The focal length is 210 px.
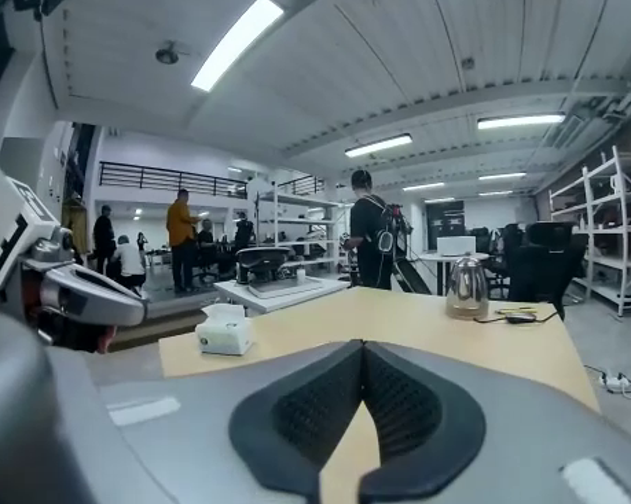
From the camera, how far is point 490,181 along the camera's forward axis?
3561mm

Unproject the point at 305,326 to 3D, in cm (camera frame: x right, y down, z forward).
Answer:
(-3.9, 25.5, 71.0)

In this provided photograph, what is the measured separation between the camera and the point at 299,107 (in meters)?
2.520

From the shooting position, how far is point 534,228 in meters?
0.738

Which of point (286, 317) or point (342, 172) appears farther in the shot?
point (342, 172)

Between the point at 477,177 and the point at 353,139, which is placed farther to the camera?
the point at 477,177

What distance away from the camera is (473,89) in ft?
5.300

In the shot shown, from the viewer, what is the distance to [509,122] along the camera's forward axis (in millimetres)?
1583

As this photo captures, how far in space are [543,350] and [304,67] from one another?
107.62 inches

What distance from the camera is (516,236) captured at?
2.179 meters

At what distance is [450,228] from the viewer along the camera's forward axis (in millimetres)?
4347

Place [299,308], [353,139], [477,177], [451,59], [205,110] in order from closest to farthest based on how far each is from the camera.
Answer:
1. [299,308]
2. [451,59]
3. [205,110]
4. [353,139]
5. [477,177]

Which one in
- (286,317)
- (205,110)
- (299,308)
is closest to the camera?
(286,317)

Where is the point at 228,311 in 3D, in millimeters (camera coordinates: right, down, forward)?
(-244, 163, 576)

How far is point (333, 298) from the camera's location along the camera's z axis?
3.344ft

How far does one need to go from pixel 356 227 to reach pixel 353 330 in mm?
1022

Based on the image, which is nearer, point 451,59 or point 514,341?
point 514,341

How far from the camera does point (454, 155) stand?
3326 mm

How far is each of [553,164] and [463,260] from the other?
17.949 ft

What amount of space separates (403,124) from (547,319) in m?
3.053

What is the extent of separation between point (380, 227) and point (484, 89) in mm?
2304

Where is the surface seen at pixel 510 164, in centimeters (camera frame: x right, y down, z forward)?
(433.8, -202.8, 314.0)

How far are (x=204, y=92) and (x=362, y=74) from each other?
189.9cm
